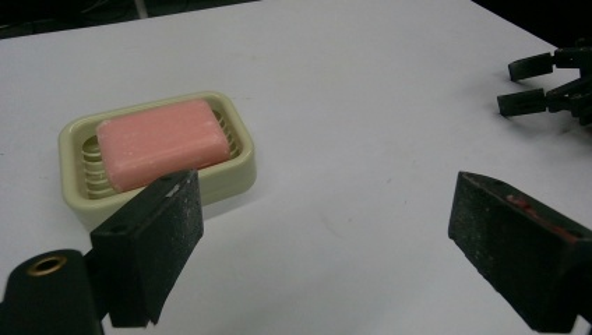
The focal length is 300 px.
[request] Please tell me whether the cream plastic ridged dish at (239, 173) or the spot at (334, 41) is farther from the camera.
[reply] the spot at (334, 41)
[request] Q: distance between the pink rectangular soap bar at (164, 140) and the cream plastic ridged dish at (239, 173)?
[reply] 54 millimeters
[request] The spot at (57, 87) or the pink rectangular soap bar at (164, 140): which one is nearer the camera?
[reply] the pink rectangular soap bar at (164, 140)
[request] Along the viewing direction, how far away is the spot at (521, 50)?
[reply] 424 millimeters
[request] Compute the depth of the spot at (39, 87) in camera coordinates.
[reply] 274 millimeters
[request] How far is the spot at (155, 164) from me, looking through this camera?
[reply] 190 millimeters
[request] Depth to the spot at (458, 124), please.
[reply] 310 millimeters
